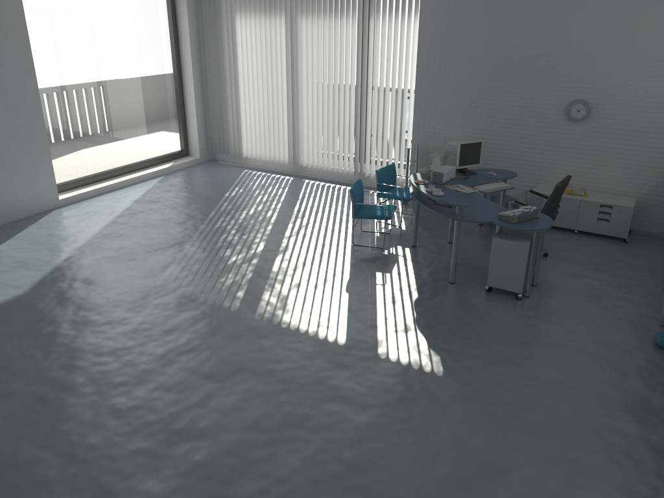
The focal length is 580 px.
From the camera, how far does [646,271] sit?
21.2 feet

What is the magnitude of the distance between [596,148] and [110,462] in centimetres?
671

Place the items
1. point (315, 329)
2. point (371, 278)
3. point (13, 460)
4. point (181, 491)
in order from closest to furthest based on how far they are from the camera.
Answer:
point (181, 491) → point (13, 460) → point (315, 329) → point (371, 278)

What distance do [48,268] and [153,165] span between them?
13.5 feet

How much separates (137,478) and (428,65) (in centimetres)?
667

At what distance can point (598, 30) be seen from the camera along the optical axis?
701 cm

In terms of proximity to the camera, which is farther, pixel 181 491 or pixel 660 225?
pixel 660 225

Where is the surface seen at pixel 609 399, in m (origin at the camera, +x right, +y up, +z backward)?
(2.09, -1.13, -4.33)

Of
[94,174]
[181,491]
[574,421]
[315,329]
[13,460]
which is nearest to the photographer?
[181,491]

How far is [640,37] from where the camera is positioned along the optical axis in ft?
22.4

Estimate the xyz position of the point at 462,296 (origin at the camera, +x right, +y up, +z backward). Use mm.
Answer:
(1331, -486, -5858)

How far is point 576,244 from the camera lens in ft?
23.6

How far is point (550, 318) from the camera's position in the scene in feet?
17.9

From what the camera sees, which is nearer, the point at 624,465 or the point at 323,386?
the point at 624,465

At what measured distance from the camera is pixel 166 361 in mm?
4755

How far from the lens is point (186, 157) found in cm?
1075

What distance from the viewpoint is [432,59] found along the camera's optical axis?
815 cm

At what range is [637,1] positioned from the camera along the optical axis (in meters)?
6.72

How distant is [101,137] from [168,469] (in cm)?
692

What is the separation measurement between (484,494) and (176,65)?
8.99 metres

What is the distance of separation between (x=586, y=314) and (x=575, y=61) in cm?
351

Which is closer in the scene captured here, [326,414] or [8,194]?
[326,414]

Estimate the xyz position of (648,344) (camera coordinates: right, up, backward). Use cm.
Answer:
(277, -84, -504)
